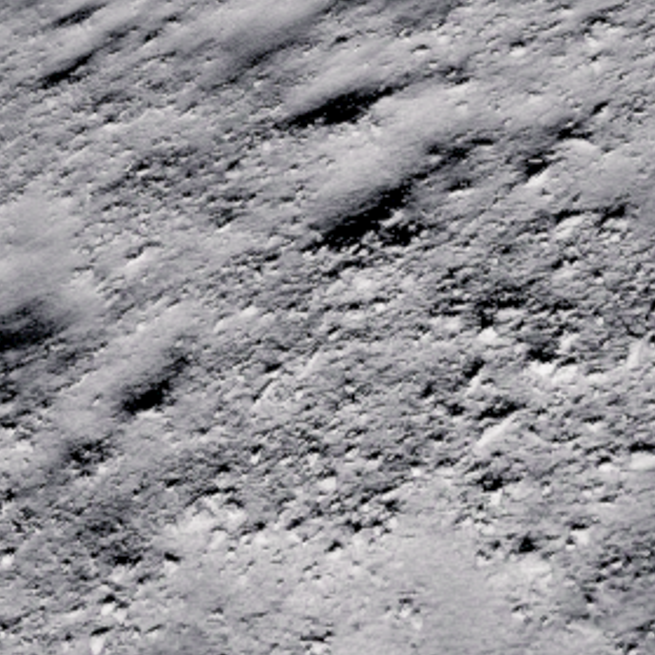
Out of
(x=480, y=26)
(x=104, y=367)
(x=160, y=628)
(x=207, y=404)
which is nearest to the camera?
(x=160, y=628)

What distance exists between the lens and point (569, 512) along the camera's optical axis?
2.41m

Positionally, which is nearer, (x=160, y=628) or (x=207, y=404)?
(x=160, y=628)

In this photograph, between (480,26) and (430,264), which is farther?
(480,26)

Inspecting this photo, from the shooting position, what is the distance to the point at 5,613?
3269 mm

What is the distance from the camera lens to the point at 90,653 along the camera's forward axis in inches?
116

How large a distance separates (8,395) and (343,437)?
7.03 feet

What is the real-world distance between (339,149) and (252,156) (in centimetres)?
62

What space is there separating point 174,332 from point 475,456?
1.84 meters

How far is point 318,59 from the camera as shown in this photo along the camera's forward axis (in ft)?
16.3

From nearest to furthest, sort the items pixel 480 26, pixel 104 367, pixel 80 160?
pixel 104 367 → pixel 480 26 → pixel 80 160

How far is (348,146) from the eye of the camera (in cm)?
422

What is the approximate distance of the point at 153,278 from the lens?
4.29 metres

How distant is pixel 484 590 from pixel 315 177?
2518mm

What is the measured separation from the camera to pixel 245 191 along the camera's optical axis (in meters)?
4.40

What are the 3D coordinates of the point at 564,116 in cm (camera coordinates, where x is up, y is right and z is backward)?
(102, 116, -357)

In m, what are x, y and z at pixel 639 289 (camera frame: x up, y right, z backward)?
(0.14, 1.21, -2.80)

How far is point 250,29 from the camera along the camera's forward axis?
18.6 feet

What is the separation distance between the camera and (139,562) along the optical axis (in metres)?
3.13

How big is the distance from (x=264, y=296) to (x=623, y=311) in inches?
68.8

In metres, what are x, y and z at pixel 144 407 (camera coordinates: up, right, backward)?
(-0.39, -0.85, -3.68)

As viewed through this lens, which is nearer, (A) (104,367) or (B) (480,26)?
(A) (104,367)

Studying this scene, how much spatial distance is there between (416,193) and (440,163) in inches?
8.5
